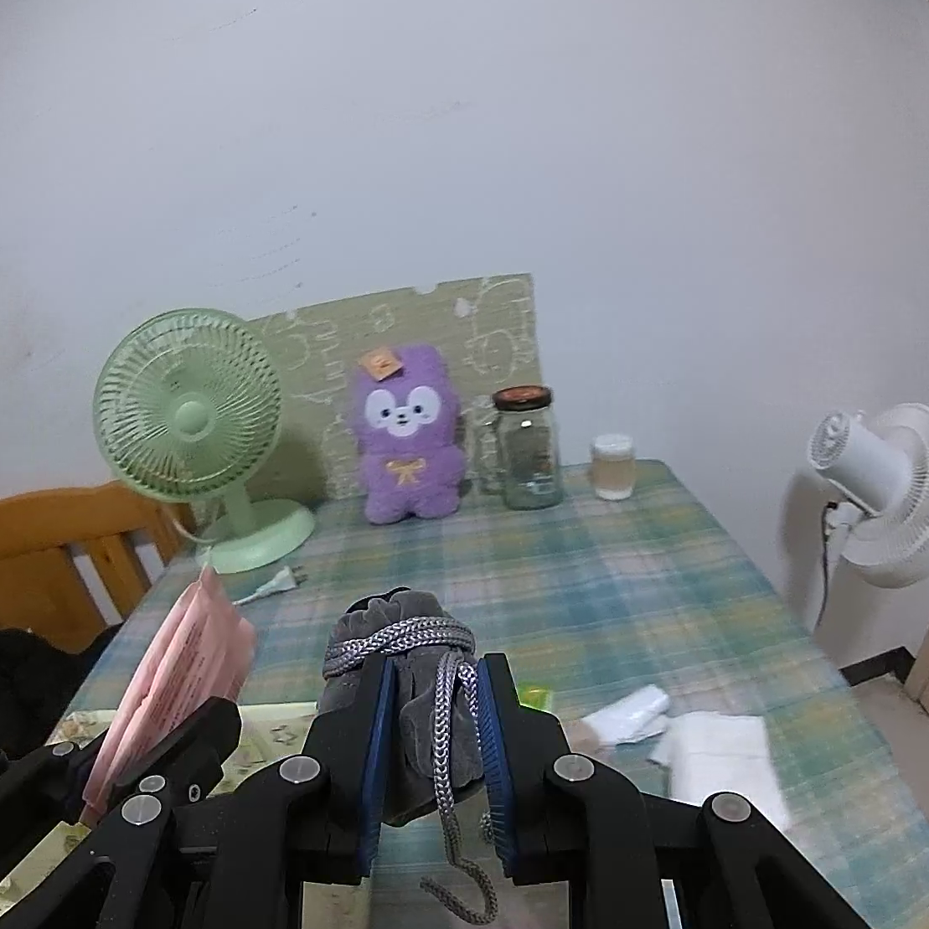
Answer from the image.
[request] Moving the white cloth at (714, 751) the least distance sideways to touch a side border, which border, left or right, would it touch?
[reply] right
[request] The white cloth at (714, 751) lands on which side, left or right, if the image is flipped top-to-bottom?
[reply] right
